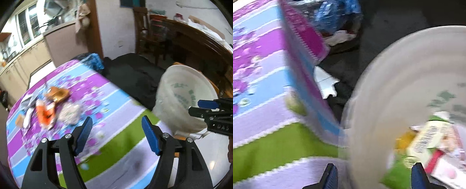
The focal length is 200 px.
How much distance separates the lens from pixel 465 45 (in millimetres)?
225

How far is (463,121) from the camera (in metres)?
0.34

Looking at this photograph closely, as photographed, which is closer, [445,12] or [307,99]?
[307,99]

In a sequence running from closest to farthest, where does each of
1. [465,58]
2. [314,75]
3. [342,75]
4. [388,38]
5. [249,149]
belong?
1. [249,149]
2. [465,58]
3. [314,75]
4. [388,38]
5. [342,75]

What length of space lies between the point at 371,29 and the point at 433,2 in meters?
0.42

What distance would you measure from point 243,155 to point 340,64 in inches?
30.43

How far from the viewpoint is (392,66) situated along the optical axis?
0.717ft

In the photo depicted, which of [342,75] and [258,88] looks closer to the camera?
[258,88]

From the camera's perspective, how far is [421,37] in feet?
0.70

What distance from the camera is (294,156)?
19.5 centimetres

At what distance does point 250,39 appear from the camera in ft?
1.15

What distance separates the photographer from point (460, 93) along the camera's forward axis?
299mm

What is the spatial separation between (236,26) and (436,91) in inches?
18.01

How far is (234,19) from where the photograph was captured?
0.45 metres

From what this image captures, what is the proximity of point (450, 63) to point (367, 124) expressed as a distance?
5.88 inches

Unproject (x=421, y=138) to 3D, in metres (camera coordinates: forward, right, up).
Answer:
(0.286, 0.107, -0.066)

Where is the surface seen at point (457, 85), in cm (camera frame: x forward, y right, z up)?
(28.8, 16.8, 1.8)

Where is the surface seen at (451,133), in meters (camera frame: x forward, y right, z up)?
(0.323, 0.181, -0.068)

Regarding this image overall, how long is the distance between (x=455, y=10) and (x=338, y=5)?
1.916 ft

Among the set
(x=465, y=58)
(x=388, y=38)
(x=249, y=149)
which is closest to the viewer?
(x=249, y=149)

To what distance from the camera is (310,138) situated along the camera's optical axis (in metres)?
0.22

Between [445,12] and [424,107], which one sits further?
[445,12]

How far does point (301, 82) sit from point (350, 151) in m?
0.18
